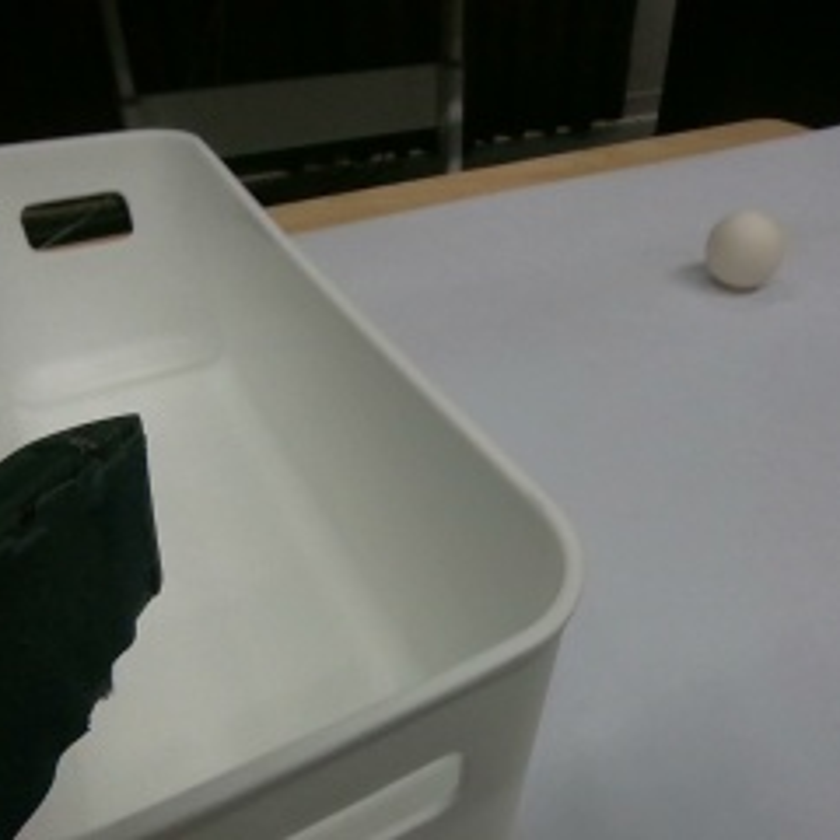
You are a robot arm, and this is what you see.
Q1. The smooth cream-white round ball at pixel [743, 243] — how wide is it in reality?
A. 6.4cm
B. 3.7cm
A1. B

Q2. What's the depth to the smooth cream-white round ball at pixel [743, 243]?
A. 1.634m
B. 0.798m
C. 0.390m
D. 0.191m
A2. C

